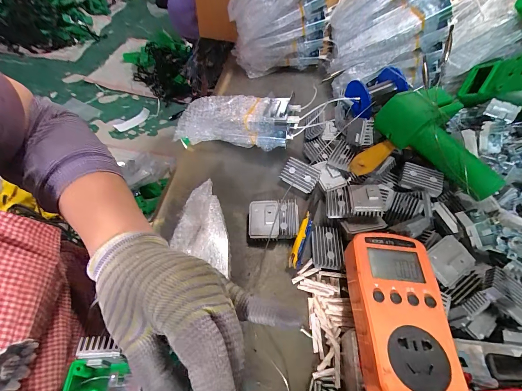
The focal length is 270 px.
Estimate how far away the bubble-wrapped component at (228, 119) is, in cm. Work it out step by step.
Opposite edges: (180, 116), (296, 124)
Real span ~ 16.4 cm
Span in the image = sqrt((296 - 180)**2 + (124 - 116)**2) = 116 px
Depth = focal length * real span / span in the image = 270 * 16.4 / 116 = 38.2 cm
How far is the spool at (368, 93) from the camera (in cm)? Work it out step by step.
Opposite edges: (349, 111), (408, 84)
Real span ~ 10.1 cm
Span in the image = sqrt((408 - 349)**2 + (111 - 84)**2) = 65 px
Depth = focal length * real span / span in the image = 270 * 10.1 / 65 = 42.0 cm
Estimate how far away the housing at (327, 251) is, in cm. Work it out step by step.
Opposite edges: (327, 226), (328, 269)
Real span ~ 4.8 cm
Span in the image = sqrt((328 - 327)**2 + (269 - 226)**2) = 43 px
Depth = focal length * real span / span in the image = 270 * 4.8 / 43 = 30.1 cm
